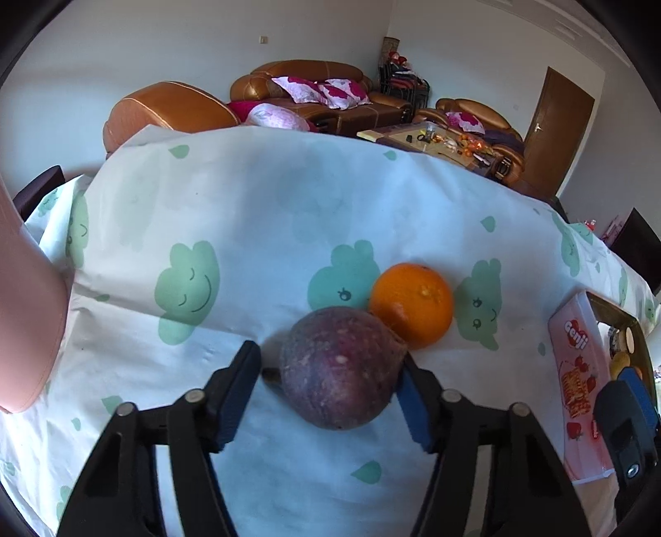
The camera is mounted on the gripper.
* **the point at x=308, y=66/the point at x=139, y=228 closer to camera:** point at x=139, y=228
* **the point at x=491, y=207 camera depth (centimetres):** 14.3
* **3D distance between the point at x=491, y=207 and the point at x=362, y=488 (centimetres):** 18.6
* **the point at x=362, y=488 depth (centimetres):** 8.5
